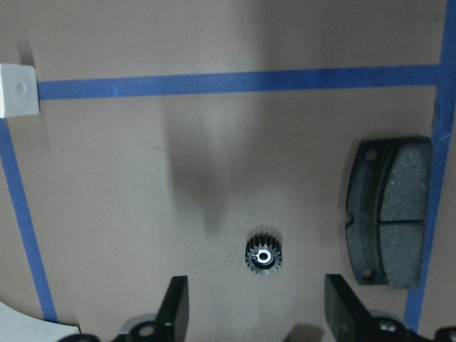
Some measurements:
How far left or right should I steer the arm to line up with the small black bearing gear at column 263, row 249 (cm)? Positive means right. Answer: 0.7
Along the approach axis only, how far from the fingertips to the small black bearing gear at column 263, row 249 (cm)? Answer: 3.4
